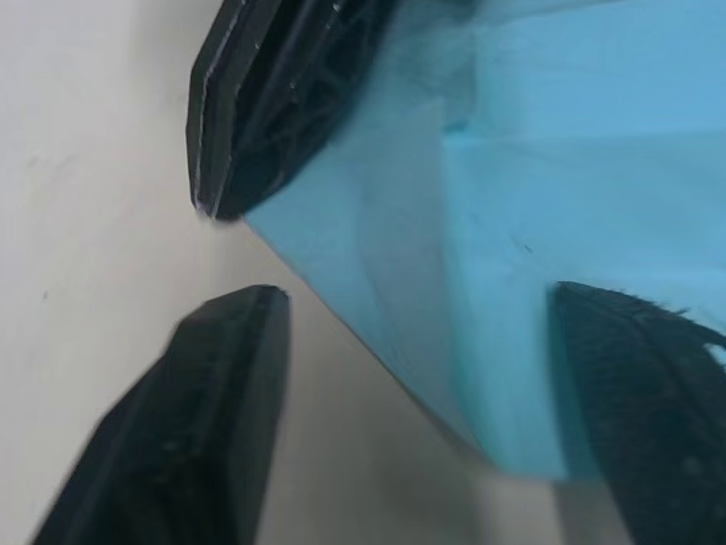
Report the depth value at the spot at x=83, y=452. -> About 2.5 in from the camera.
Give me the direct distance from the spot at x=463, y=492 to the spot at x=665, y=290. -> roughly 2.1 in
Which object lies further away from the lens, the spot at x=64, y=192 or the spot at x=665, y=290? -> The spot at x=64, y=192 is the more distant one.
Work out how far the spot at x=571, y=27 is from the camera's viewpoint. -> I'd estimate 4.2 in.
